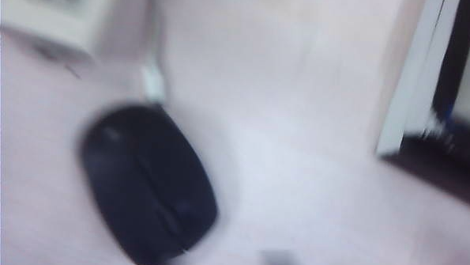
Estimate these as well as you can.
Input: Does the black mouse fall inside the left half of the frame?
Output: Yes.
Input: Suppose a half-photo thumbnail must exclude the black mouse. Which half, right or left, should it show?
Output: Right.
